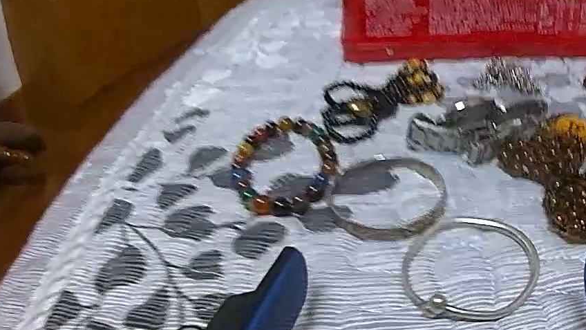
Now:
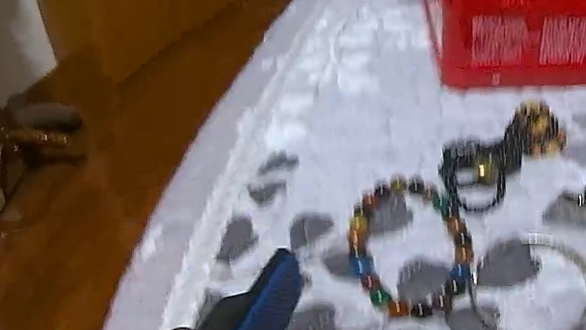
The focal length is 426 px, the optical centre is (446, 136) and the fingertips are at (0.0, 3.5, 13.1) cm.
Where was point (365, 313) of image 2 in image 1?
[236, 213]
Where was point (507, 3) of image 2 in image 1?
out of view
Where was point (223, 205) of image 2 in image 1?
[142, 144]
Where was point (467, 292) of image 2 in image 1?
[324, 196]
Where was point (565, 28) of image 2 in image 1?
[451, 3]
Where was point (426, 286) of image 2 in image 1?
[289, 192]
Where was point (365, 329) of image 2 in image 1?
[232, 224]
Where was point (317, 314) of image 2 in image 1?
[195, 212]
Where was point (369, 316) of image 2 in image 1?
[238, 215]
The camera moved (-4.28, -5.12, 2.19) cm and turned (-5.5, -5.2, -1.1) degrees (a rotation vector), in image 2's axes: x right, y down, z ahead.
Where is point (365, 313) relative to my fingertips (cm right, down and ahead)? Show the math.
In image 1: (236, 213)
Lens distortion: noticeable, but triangulation still works here
Without the rotation = (236, 213) rotated by (5.5, 5.2, 1.1) degrees = (283, 166)
Parallax in y = 166 - 313 = -147 px
Pixels from centre = 166 - 136 = 30 px
Depth = (focal length · move down - pixels from centre · move ahead) / parallax = (426 · (-5.12) - 30 · 2.19) / (-147) = (-2181.12 - 65.7) / (-147) = -2246.82 / (-147) = 15.3 cm
Right of the camera ≈ -3.1 cm
Down from the camera ≈ 6.9 cm
Offset = (right, down, depth) - fingertips = (-3.1, 6.9, 15.3) - (0.0, 3.5, 13.1) = (-3.1, 3.4, 2.2) cm
Between the fingers? no
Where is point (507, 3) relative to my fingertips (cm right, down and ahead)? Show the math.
In image 1: out of view, so can't triangulate
Depth ≈ 23.4 cm
Right of the camera ≈ 3.5 cm
Down from the camera ≈ -7.6 cm
Offset = (right, down, depth) - fingertips = (3.5, -7.6, 23.4) - (0.0, 3.5, 13.1) = (3.5, -11.1, 10.3) cm
Between the fingers? no
